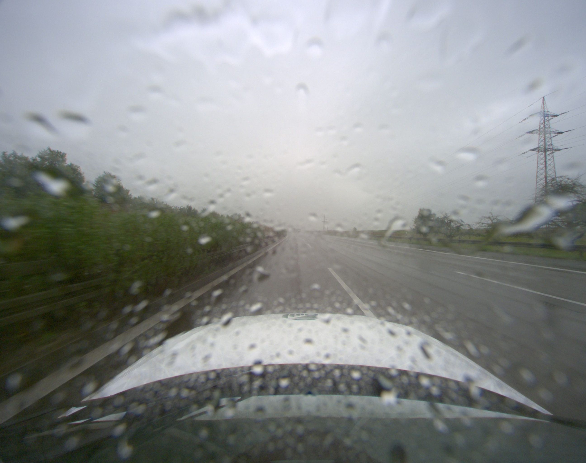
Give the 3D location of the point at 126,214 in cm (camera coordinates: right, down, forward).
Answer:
(-390, -34, 502)

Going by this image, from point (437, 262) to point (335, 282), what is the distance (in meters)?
6.35

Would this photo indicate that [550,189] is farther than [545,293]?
Yes

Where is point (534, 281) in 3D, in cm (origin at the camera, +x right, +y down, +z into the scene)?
(674, 143, 622)

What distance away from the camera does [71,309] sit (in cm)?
350

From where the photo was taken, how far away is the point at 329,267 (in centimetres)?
927

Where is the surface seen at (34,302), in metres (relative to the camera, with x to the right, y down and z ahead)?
(-3.64, 0.99, 3.04)

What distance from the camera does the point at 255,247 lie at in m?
16.3

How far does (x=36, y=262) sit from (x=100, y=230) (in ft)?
3.07

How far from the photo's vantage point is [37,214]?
3.37 m

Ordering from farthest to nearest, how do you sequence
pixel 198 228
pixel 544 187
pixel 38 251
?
1. pixel 544 187
2. pixel 198 228
3. pixel 38 251

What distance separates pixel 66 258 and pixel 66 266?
0.20m

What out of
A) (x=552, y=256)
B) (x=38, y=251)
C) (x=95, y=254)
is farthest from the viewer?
(x=552, y=256)

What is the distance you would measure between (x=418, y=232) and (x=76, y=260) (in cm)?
6332

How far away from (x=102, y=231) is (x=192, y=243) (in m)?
3.15

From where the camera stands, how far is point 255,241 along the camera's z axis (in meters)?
17.3

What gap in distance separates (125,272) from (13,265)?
1481mm

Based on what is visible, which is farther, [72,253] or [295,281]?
[295,281]

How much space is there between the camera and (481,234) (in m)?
41.7

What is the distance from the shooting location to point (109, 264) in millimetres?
4028

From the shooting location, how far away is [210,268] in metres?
8.55

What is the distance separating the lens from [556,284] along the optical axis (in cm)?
583

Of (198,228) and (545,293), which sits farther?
(198,228)
